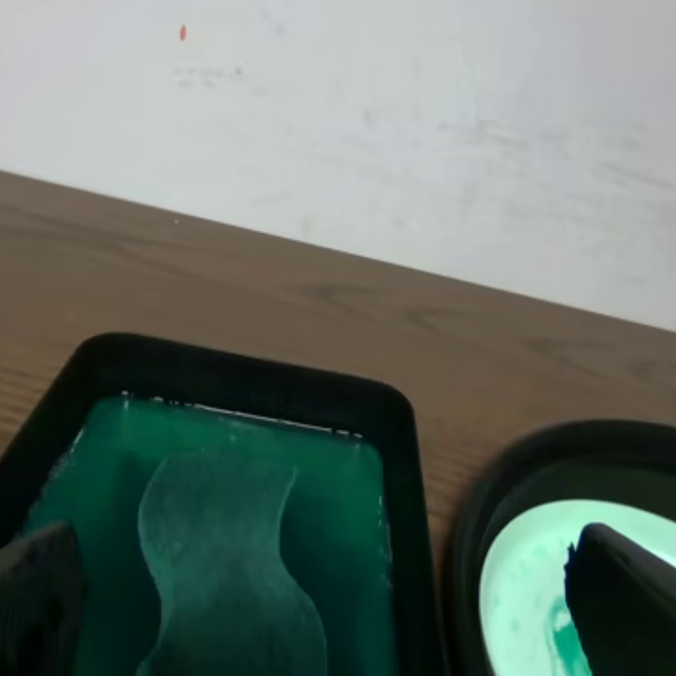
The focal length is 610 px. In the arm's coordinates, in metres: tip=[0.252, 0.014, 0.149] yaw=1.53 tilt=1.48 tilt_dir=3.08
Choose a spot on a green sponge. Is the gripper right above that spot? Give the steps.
Green sponge: pixel (241, 626)
Where the gripper would land: below the picture
Gap right in the picture ≈ -0.002 m
Gap up in the picture ≈ 0.074 m
Picture right, in the arm's axes = (cos(yaw), sin(yaw)) = (cos(1.53), sin(1.53)) = (0.041, 0.999)
Picture up, in the arm's axes = (-sin(yaw), cos(yaw)) = (-0.999, 0.041)
Move = gap right · picture right + gap up · picture up = -0.002 · (0.041, 0.999) + 0.074 · (-0.999, 0.041) = (-0.074, 0.001) m
Goal = tip + move = (0.252, 0.014) + (-0.074, 0.001) = (0.178, 0.015) m
Length of the move = √((-0.074)² + 0.001²) = 0.074 m
Lined up (within 0.02 m)? 0.074 ≥ 0.02, so no
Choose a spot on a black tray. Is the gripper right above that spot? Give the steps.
Black tray: pixel (646, 466)
Where the gripper would land: below the picture
Gap right in the picture ≈ 0.253 m
Gap up in the picture ≈ 0.239 m
Picture right, in the arm's axes = (cos(yaw), sin(yaw)) = (cos(1.53), sin(1.53)) = (0.041, 0.999)
Picture up, in the arm's axes = (-sin(yaw), cos(yaw)) = (-0.999, 0.041)
Move = gap right · picture right + gap up · picture up = 0.253 · (0.041, 0.999) + 0.239 · (-0.999, 0.041) = (-0.228, 0.263) m
Goal = tip + move = (0.252, 0.014) + (-0.228, 0.263) = (0.024, 0.277) m
Length of the move = √((-0.228)² + 0.263²) = 0.348 m
Lined up (within 0.02 m)? 0.348 ≥ 0.02, so no
